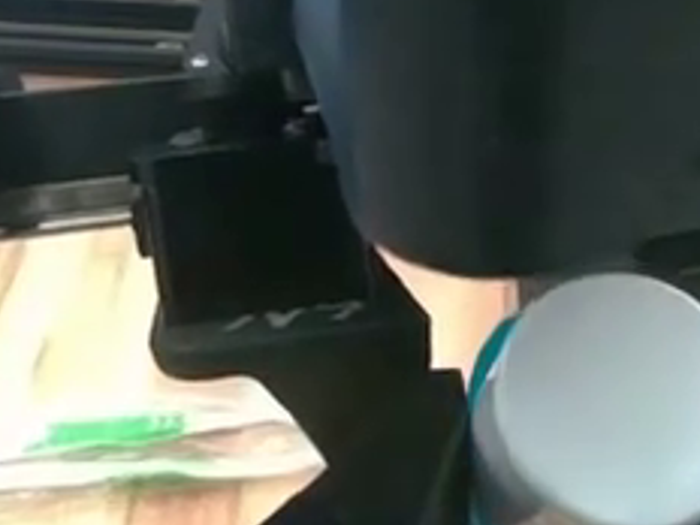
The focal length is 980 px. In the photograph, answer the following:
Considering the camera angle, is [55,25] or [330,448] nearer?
[330,448]

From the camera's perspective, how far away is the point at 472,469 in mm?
88

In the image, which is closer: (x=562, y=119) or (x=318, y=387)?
(x=562, y=119)

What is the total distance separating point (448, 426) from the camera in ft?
0.290

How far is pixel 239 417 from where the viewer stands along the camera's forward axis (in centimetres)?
40.2

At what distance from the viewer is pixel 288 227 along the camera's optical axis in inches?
4.29

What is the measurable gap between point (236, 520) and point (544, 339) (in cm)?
31.4

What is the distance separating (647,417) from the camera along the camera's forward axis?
0.077 meters

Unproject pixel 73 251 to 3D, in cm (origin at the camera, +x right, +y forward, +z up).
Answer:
(-12.7, 48.1, 0.5)

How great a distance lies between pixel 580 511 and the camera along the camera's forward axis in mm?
75

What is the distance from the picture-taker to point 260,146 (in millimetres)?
107

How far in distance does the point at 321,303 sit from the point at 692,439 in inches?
1.88

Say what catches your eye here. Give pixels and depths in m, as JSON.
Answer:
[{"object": "teal tube", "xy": [610, 442], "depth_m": 0.076}]

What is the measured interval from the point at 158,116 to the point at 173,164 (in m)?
0.013

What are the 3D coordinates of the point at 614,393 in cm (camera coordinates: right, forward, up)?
(2.2, 7.8, -1.1)

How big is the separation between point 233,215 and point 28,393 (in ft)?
1.105

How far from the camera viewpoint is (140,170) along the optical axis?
107mm

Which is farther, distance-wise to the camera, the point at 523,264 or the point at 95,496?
the point at 95,496
